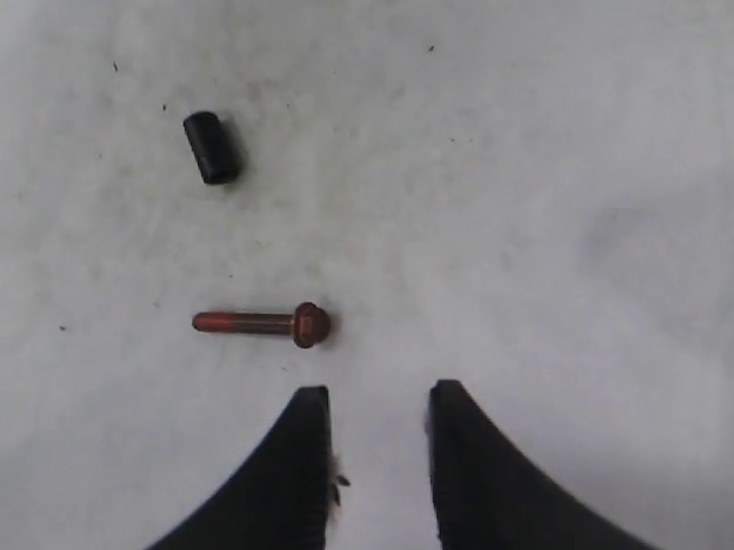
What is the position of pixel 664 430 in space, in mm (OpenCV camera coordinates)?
(102, 53, 200)

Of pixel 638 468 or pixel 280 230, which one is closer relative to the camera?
pixel 638 468

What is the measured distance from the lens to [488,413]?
225 millimetres

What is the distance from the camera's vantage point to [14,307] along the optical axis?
1.130ft

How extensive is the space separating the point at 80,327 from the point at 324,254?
156 millimetres

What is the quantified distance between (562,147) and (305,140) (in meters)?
0.114

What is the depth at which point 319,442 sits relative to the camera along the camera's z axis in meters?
0.109

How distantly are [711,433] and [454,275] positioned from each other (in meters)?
0.102

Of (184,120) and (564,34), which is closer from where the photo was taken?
(564,34)

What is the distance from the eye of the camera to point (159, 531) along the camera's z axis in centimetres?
29.4

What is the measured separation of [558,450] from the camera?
0.215m

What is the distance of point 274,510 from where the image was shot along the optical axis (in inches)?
3.02

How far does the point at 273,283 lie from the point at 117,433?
0.404ft

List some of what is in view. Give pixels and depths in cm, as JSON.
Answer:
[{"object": "bolt", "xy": [264, 323], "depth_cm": 25.7}, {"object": "tabletop", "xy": [555, 172], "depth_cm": 21.6}, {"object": "sleeve", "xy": [211, 147], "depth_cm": 26.5}]

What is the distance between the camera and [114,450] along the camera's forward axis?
30.8 cm

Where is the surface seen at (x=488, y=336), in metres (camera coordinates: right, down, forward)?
(0.048, 0.024, 0.226)

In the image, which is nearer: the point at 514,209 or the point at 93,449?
the point at 514,209

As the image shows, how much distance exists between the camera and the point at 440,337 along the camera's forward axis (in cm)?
23.4
